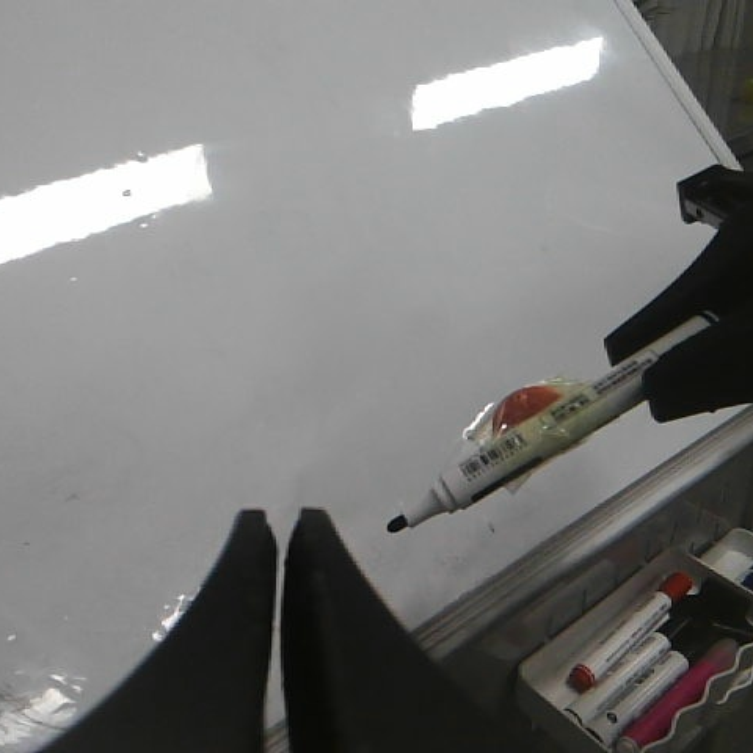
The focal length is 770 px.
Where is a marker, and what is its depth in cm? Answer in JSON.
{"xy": [548, 432], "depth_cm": 26.8}
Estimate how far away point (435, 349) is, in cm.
41.7
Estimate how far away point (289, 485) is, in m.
0.356
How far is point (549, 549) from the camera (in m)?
0.399
